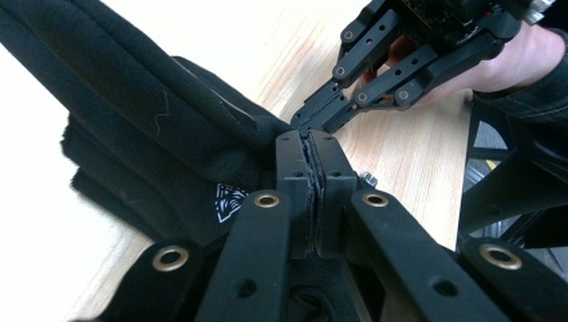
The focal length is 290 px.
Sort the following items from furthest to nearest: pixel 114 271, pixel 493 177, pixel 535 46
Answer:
pixel 493 177 > pixel 535 46 > pixel 114 271

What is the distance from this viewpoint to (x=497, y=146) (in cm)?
123.8

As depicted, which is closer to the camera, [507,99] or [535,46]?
[535,46]

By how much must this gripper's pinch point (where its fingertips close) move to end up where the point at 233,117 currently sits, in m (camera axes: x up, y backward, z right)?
(0.020, -0.011, -0.031)

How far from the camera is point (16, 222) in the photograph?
12.6cm

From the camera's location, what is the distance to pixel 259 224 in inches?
2.70

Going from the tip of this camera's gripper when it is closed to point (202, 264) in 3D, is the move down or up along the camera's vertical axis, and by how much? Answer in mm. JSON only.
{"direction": "down", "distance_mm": 19}

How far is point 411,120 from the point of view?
26.0cm

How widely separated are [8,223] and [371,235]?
151 millimetres

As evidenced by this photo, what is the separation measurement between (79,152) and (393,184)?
0.655 ft

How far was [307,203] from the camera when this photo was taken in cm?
8.8

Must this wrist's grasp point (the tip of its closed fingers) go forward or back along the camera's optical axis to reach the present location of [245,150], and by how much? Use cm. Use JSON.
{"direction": "forward", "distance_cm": 1.9}

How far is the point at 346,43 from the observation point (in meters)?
0.183

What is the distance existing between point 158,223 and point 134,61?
0.231 feet

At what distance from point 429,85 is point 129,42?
0.481 ft

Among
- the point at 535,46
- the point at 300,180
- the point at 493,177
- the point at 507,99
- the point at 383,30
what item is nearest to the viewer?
the point at 300,180

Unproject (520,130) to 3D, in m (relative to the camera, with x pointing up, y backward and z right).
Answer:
(0.034, -0.317, 0.260)

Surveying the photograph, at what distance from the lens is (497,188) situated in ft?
1.280

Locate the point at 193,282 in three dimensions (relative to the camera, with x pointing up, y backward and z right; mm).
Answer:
(-23, -54, -17)

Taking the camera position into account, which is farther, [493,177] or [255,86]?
[493,177]

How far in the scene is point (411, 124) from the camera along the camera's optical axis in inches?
10.14

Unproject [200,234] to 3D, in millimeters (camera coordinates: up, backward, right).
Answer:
(-32, -126, -36)

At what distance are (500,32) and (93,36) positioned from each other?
0.186m

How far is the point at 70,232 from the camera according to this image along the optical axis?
131 mm

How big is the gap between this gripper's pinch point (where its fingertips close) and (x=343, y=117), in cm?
8.2

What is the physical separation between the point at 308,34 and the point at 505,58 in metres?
0.148

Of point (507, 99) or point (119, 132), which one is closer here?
point (119, 132)
